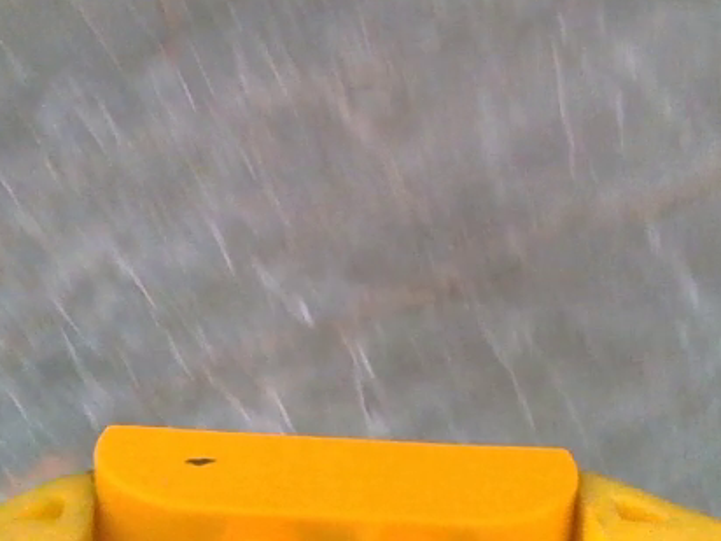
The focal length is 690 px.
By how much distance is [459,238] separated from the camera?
0.532ft

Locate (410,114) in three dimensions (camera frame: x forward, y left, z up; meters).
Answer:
(0.162, -0.012, 0.037)

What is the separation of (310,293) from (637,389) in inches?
3.12

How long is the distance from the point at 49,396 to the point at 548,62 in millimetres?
151

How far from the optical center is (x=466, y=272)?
0.532 feet

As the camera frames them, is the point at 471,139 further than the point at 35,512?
Yes

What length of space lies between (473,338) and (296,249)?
48mm

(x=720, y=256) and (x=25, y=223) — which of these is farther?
(x=25, y=223)

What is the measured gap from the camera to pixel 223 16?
167mm

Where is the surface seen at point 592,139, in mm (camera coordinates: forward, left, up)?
(157, -53, 30)

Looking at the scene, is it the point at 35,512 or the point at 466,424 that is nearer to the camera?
the point at 35,512

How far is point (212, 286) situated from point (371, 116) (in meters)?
0.057

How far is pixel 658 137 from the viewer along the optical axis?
0.155m

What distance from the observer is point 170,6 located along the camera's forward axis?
0.554 ft

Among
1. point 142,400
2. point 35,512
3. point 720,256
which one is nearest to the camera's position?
point 35,512

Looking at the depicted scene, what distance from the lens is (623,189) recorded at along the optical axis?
157mm

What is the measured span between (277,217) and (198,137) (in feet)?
0.094

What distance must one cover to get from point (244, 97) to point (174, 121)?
0.019 m

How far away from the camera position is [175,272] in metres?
0.172

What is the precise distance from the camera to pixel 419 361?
0.165m

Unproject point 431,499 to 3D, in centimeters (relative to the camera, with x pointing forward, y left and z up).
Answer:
(7.9, -0.8, -2.6)

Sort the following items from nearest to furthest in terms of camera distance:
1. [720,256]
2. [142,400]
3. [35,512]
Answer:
1. [35,512]
2. [720,256]
3. [142,400]

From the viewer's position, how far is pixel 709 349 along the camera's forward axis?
156 millimetres
